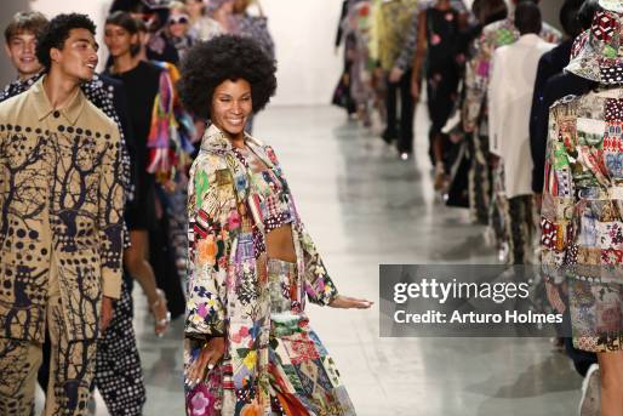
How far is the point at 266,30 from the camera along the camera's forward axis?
19.7 meters

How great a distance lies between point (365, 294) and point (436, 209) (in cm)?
465

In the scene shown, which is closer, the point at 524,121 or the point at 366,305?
the point at 366,305

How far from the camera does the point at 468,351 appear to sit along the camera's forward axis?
9872 millimetres

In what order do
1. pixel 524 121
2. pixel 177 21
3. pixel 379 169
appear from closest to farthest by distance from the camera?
pixel 524 121, pixel 177 21, pixel 379 169

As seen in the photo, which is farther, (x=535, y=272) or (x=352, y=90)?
(x=352, y=90)

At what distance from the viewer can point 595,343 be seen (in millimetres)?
6262

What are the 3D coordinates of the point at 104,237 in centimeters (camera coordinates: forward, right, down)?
(656, -62, 9)

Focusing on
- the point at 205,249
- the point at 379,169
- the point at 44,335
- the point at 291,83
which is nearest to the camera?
the point at 205,249

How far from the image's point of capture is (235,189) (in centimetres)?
558

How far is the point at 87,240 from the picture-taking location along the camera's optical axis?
6.50 meters

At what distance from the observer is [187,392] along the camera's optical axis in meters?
5.61

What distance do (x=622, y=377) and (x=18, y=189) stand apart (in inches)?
71.8

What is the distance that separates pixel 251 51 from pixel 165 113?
3878 millimetres

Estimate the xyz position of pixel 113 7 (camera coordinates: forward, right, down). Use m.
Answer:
(11.37, -1.02, -1.03)

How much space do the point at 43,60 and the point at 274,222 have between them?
4.23 feet

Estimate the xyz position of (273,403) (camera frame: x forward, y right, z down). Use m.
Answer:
(5.74, -0.10, 0.51)

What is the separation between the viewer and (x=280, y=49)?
3276 cm

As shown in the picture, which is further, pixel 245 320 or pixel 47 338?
pixel 47 338

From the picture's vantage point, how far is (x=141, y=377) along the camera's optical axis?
7841mm

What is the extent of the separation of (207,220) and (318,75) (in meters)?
27.5

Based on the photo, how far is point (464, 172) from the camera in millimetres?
14433

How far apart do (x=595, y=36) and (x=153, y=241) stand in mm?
4801
